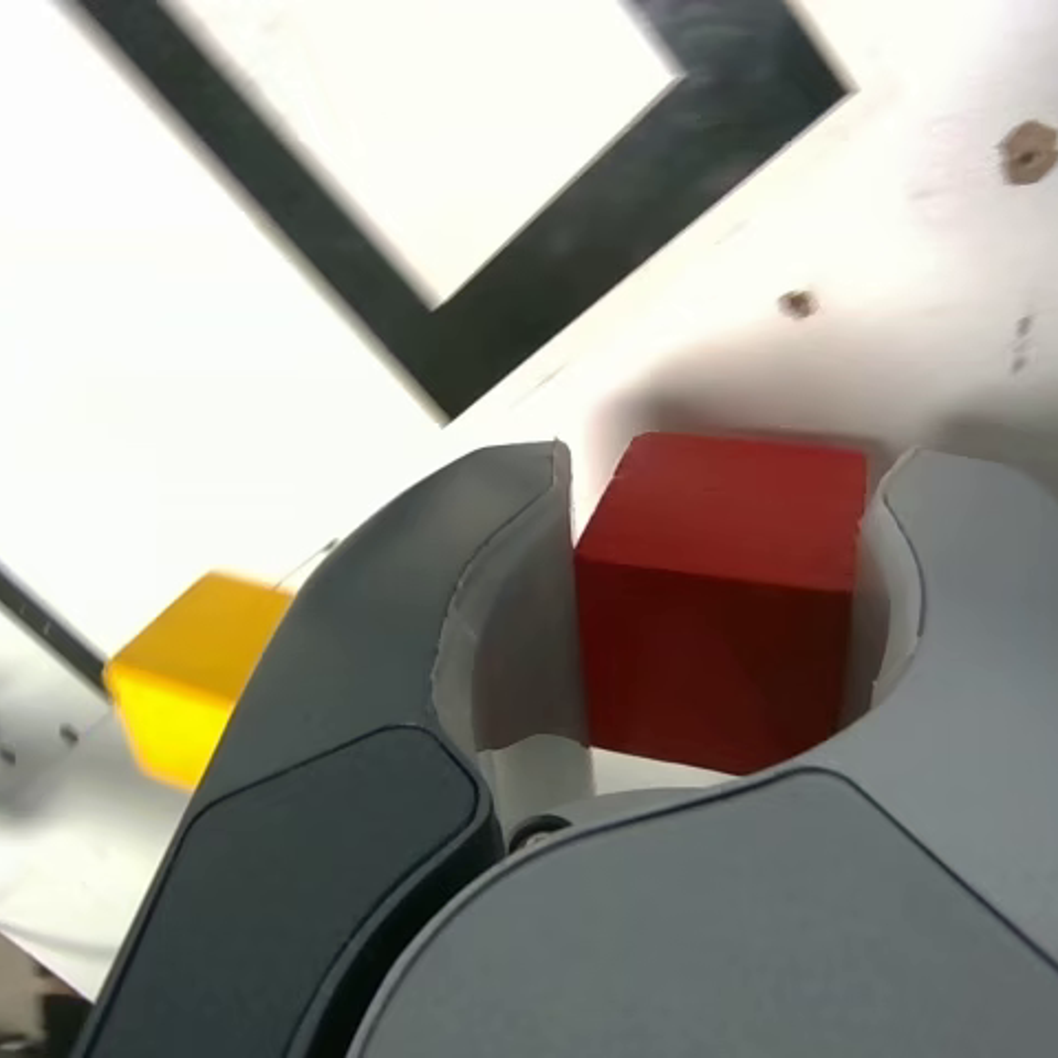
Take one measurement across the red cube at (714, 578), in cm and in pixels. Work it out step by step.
True size ~ 5.3 cm
Endpoints: (694, 764), (730, 439)
Size in the image = sqrt((730 - 694)**2 + (764 - 439)**2) = 327 px
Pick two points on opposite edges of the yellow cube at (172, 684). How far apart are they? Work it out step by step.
True size ~ 5.1 cm
Endpoints: (136, 756), (228, 575)
Size in the image = sqrt((228 - 136)**2 + (756 - 575)**2) = 203 px
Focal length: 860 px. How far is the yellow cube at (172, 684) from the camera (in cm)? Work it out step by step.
Distance = focal length * true size / size in the image = 860 * 5.1 / 203 = 21.6 cm
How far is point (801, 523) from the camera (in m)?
0.124
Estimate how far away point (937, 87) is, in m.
0.121
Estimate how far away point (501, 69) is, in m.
0.139
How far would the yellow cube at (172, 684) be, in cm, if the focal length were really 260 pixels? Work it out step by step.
Distance = focal length * true size / size in the image = 260 * 5.1 / 203 = 6.5 cm
